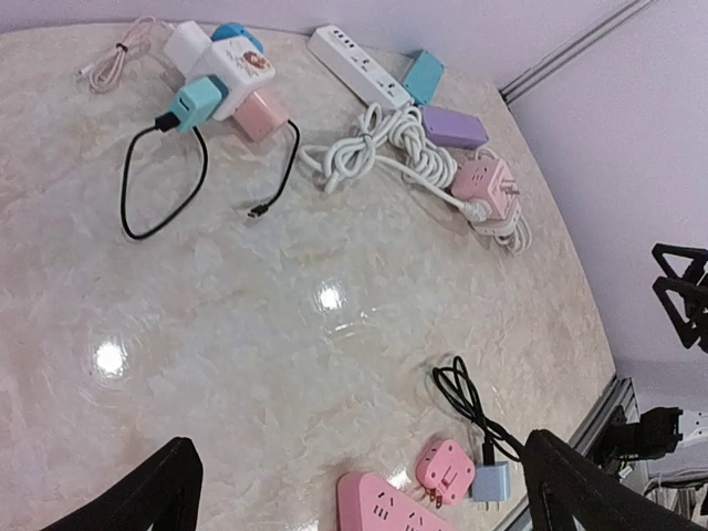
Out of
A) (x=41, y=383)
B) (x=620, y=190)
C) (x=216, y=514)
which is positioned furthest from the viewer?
(x=620, y=190)

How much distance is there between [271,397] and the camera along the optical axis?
0.31 m

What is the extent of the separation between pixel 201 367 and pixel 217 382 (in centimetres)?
1.7

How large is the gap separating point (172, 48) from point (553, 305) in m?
0.65

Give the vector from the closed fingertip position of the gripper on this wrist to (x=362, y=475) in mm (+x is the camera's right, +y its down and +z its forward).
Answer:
(5, 124, 202)

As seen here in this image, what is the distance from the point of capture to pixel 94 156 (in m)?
0.28

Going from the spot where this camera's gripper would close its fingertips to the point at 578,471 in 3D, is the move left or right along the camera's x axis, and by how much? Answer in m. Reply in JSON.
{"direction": "right", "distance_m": 0.048}

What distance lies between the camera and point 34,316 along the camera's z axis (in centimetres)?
22.1

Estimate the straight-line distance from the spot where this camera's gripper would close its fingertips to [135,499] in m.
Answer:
0.06

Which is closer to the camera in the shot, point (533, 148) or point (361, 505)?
point (361, 505)

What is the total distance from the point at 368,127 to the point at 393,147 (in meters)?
0.05

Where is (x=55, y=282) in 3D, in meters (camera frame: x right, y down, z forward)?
(-0.229, 0.012, 0.238)

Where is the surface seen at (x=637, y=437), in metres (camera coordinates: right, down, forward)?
(0.496, 0.300, 0.515)

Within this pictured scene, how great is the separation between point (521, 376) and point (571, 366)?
16.5 centimetres

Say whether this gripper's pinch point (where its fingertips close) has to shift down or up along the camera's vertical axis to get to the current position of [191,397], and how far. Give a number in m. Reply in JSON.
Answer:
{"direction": "down", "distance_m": 0.050}

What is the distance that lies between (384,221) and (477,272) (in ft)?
0.52

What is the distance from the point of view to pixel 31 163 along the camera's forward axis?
246 millimetres

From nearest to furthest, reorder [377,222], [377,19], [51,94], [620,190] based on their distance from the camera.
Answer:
[51,94] < [377,222] < [377,19] < [620,190]

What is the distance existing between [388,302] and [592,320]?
52.5 centimetres

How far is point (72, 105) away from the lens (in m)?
0.28

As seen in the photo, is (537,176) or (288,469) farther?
(537,176)

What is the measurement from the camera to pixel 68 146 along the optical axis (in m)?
0.27

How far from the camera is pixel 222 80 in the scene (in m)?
0.30

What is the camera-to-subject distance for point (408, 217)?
47.0 cm

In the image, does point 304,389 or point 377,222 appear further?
point 377,222

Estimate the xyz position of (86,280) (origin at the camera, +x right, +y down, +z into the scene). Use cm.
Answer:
(-20.7, 1.1, 25.3)

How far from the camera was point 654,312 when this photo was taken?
66.6 centimetres
